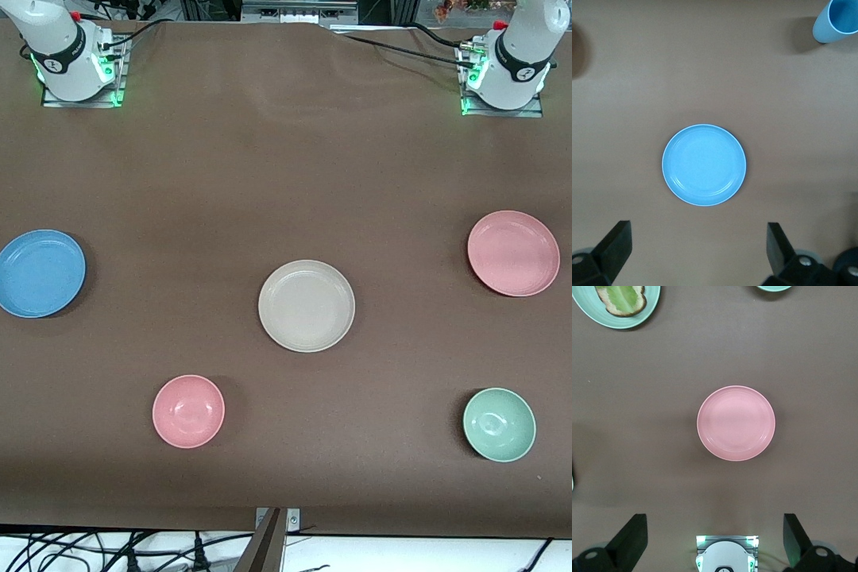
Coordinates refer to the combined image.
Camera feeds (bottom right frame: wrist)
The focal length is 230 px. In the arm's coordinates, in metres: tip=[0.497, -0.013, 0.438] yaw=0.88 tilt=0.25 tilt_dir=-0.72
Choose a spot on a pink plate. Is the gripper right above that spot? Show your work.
Pink plate: at (736, 422)
Going straight down, the gripper lands at: (727, 397)
Gap right in the picture ≈ 0.022 m
Gap up in the picture ≈ -0.066 m
Picture right, in the arm's axes = (cos(yaw), sin(yaw)) = (cos(0.88), sin(0.88)) = (0.637, 0.771)
Picture up, in the arm's axes = (-sin(yaw), cos(yaw)) = (-0.771, 0.637)
Move = gap right * picture right + gap up * picture up = 0.022 * (0.637, 0.771) + (-0.066) * (-0.771, 0.637) = (0.065, -0.025) m
Goal = tip + move = (0.497, -0.013) + (0.065, -0.025) = (0.562, -0.038) m
Length of the move = sqrt(0.065^2 + (-0.025)^2) = 0.070 m
Lined up (within 0.02 m)? 0.070 >= 0.02, so no
